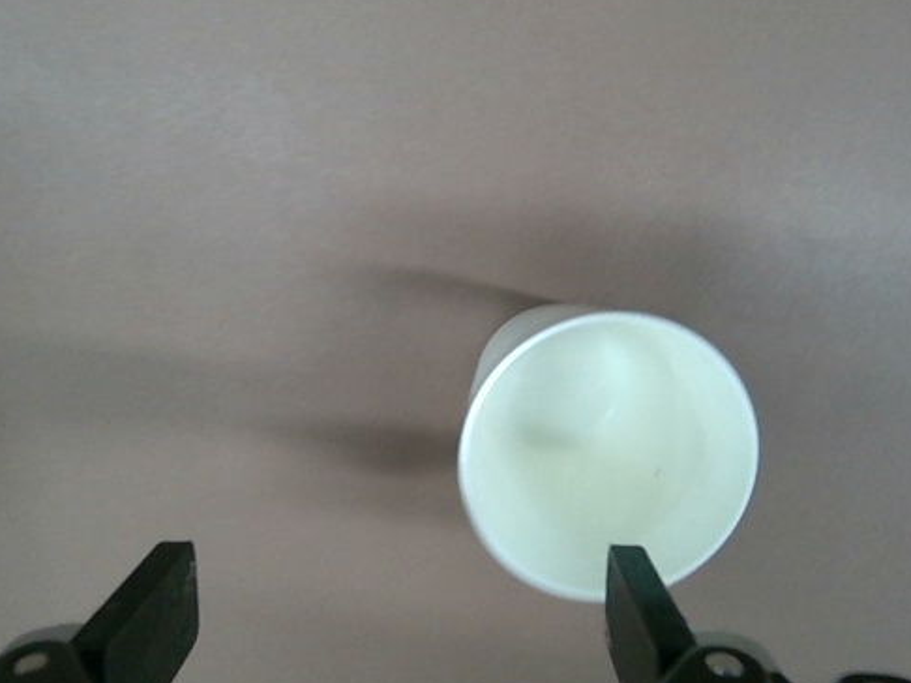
Operator: Determine if the cup is positioned left of the end effector. Answer yes or no.
Robot: No
Operator: Given the wrist camera frame, should the end effector be moved up or down to point directly at the cup?
Robot: Up
Operator: How far should I advance the hand so its fingertips are level with the cup?
Robot: 0.097 m
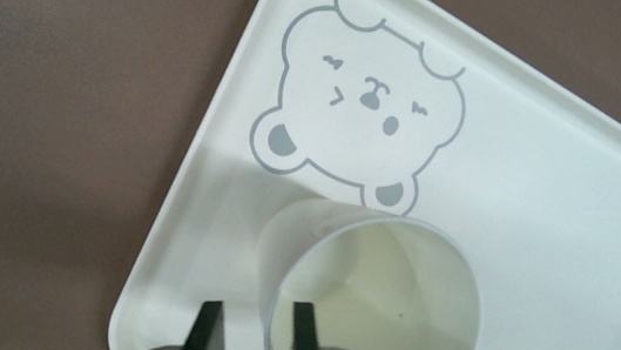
Operator: Determine if the tray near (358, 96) is positioned left of the end effector. Answer yes or no.
Robot: No
Operator: Given the wrist camera frame, should the end effector be moved up or down to point directly at the tray?
Robot: Up
Operator: How far should I advance the hand so its fingertips are level with the cup?
Robot: 0.037 m
